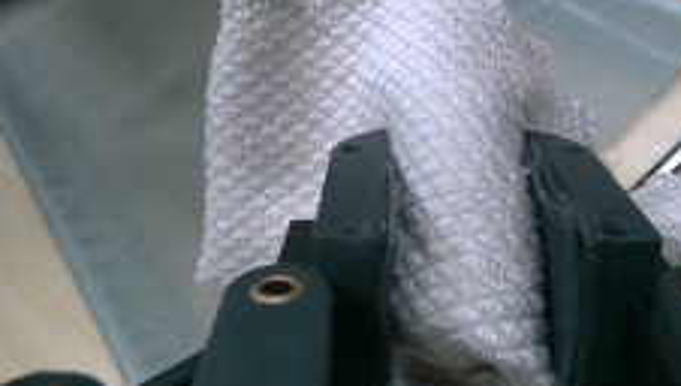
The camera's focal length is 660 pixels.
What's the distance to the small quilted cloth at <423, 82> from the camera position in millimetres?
about 123 millimeters
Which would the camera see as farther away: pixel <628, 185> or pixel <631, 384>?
pixel <628, 185>
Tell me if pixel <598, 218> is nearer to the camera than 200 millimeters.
yes
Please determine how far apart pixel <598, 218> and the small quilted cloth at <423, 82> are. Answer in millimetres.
about 53 millimeters
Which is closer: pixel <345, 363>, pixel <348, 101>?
pixel <345, 363>
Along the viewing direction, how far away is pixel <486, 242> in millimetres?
about 91 millimeters
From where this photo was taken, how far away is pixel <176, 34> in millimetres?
about 374 millimeters
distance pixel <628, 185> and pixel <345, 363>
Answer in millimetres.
about 193 millimeters
